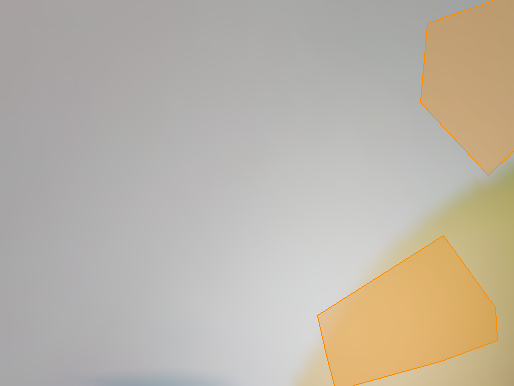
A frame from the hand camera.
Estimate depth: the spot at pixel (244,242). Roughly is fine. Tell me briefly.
Approximately 35cm.
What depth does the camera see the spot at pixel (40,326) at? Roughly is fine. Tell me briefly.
Looks like 34cm.
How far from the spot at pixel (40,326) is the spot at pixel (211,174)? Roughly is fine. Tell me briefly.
Approximately 8cm.
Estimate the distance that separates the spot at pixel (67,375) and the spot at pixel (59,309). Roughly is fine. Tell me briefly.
~3cm
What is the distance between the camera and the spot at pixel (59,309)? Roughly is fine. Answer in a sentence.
It's 35cm away.
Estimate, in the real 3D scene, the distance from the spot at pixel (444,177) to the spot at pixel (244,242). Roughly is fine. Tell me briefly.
Best guess: 7cm.
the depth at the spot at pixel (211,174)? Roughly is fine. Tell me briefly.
Around 38cm.
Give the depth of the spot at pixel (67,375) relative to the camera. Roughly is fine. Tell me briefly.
Looks like 33cm.
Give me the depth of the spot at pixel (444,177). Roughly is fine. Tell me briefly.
Maybe 35cm.
